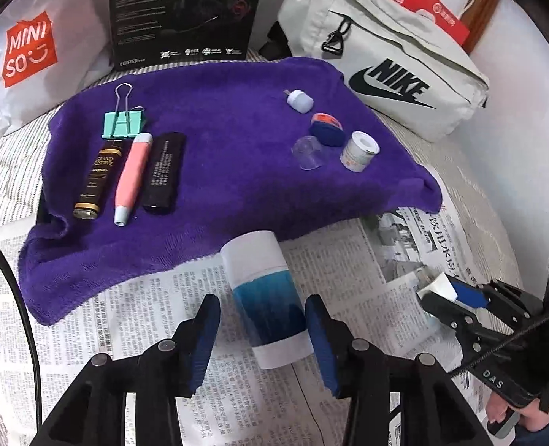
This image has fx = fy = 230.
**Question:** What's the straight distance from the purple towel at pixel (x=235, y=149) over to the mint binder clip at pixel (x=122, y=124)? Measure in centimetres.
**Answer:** My estimate is 11.3 cm.

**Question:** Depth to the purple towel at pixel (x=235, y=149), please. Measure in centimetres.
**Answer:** It's about 19.8 cm away.

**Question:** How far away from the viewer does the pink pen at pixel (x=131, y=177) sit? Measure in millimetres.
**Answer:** Close to 148 mm.

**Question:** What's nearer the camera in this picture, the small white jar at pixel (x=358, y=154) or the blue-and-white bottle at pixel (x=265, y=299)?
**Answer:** The blue-and-white bottle.

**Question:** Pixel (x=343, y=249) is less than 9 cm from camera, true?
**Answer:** no

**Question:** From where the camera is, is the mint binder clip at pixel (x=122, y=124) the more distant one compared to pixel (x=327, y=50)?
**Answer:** no

